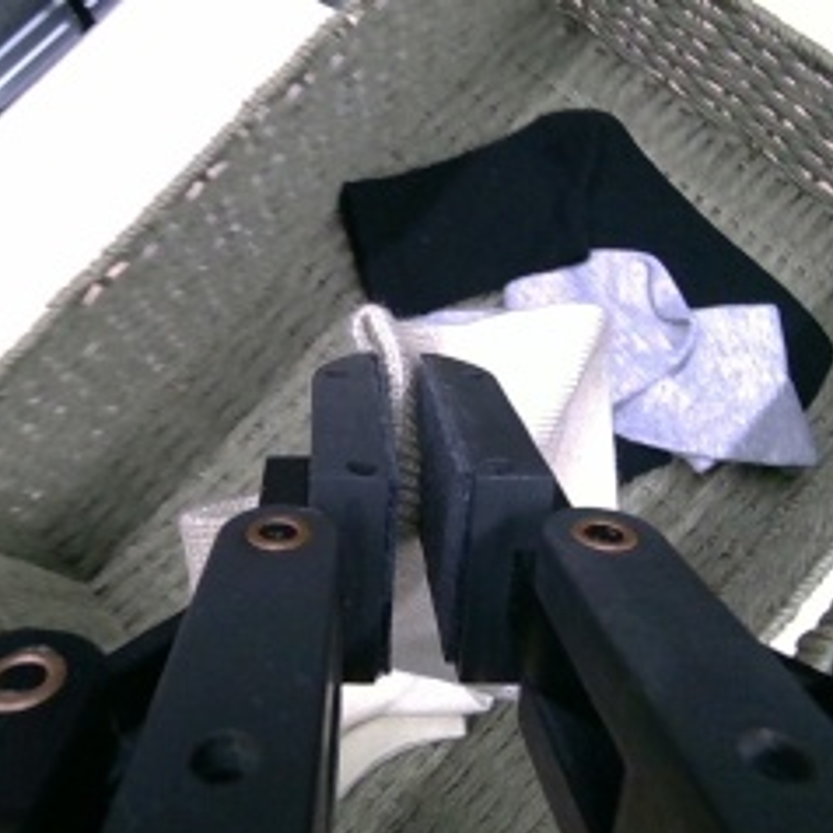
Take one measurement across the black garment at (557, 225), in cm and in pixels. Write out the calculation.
Actual size ~ 19.6 cm
Edges: (361, 182), (768, 273)
Size in the image = sqrt((768 - 361)**2 + (273 - 182)**2) = 417 px
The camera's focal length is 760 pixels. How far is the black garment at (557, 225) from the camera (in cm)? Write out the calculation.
Distance from the camera = focal length * actual size / size in the image = 760 * 19.6 / 417 = 35.7 cm
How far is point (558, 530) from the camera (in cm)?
7.7
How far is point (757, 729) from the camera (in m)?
0.05
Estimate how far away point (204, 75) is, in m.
0.41
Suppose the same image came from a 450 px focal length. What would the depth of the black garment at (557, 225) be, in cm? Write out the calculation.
Distance from the camera = focal length * actual size / size in the image = 450 * 19.6 / 417 = 21.2 cm
